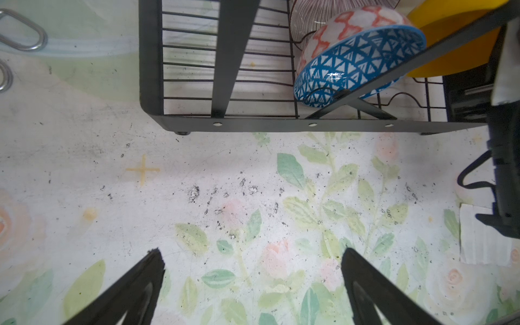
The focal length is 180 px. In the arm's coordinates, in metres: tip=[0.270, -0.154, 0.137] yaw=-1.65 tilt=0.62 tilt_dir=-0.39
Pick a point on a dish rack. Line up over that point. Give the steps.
Dish rack: pixel (217, 76)
Going straight down, the gripper lands at: (229, 216)
Offset right in the picture: about -0.019 m
Offset up in the picture: about 0.091 m
Picture right, in the arm's axes = (cos(yaw), sin(yaw)) = (cos(-1.65), sin(-1.65)) = (-0.079, -0.997)
Picture up, in the arm's axes = (-sin(yaw), cos(yaw)) = (0.997, -0.079)
Move = offset right * picture right + offset up * picture up = -0.019 * (-0.079, -0.997) + 0.091 * (0.997, -0.079) = (0.092, 0.012) m
Goal = tip + move = (0.270, -0.154) + (0.092, 0.012) = (0.362, -0.142) m
Length of the move = sqrt(0.092^2 + 0.012^2) = 0.093 m
Lined up before the move (within 0.02 m)? 0.093 >= 0.02, so no
